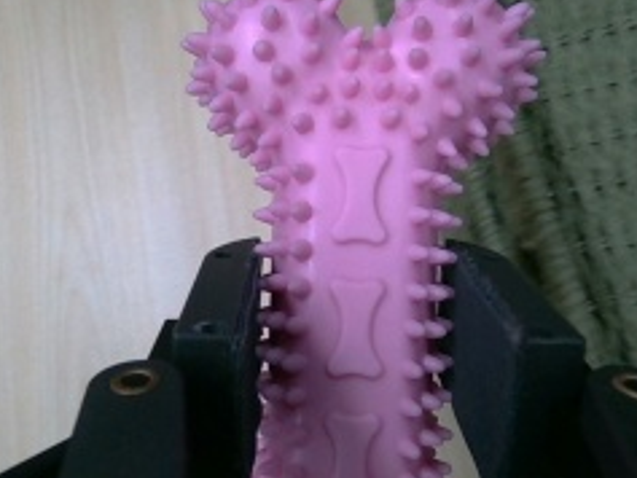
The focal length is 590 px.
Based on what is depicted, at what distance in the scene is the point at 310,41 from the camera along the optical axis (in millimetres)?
83

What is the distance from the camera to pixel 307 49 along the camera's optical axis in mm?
82

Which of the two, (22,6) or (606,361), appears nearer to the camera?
(606,361)

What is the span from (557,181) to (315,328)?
8.44 inches

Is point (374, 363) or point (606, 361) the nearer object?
point (374, 363)

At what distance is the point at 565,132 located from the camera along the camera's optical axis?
0.879 feet

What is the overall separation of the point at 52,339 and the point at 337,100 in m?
0.24

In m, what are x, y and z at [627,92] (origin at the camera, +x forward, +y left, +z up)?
(0.270, -0.139, 0.066)

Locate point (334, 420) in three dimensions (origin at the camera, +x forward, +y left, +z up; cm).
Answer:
(7.8, -0.2, -2.4)

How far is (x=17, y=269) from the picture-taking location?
28.2cm

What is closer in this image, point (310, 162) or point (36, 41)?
point (310, 162)

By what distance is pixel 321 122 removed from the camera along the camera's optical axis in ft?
0.27

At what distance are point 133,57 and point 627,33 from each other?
0.24 meters

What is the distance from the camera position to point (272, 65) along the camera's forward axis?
0.269 ft

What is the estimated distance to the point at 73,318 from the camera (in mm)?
272

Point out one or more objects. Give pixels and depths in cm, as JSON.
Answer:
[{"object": "bone", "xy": [366, 253], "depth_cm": 8.1}]

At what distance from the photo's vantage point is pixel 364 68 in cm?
8.4

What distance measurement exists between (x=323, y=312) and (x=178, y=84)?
0.812 feet
